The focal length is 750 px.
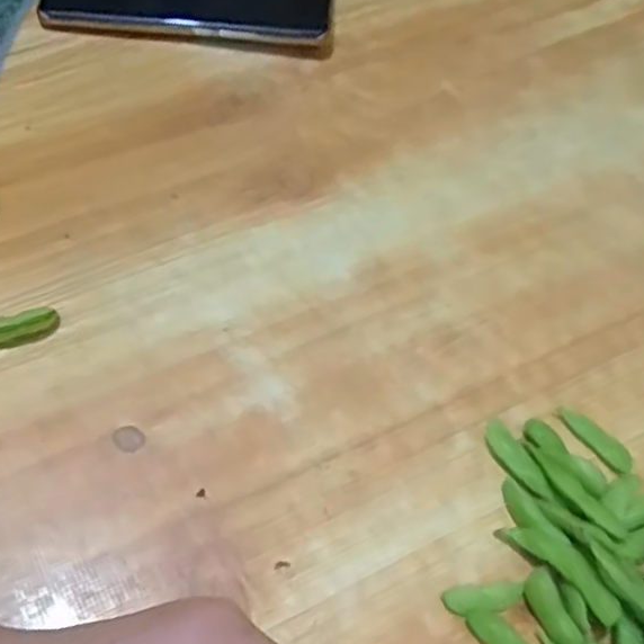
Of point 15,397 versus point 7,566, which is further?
point 15,397

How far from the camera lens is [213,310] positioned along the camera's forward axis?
358 mm

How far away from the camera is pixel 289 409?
1.096 feet

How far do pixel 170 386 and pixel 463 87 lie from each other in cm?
24.9

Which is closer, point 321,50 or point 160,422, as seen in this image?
point 160,422

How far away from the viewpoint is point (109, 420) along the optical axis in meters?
0.320

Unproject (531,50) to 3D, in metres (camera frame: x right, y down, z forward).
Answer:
(0.121, -0.157, 0.479)

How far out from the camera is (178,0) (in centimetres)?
43.4

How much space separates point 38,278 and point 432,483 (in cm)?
20.7

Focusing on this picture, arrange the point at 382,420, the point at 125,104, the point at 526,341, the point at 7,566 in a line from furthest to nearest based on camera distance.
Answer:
the point at 125,104 > the point at 526,341 > the point at 382,420 > the point at 7,566

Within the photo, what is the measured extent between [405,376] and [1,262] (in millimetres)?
200

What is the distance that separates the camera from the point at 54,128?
1.315 ft

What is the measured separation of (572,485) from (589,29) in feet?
0.999

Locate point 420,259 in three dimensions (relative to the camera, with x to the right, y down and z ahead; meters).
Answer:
(0.048, -0.030, 0.390)

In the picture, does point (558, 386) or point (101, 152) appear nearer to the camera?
point (558, 386)

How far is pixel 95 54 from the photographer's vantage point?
0.430m

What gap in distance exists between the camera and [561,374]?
36.3 cm

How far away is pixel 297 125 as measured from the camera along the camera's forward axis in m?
0.425

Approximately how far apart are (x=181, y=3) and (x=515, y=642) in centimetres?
36.7

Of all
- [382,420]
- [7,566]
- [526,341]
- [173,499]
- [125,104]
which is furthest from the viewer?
[125,104]

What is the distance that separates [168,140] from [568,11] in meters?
0.265

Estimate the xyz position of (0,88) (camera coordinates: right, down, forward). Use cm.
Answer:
(-17.6, -12.6, 41.3)

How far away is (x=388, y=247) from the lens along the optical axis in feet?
1.289
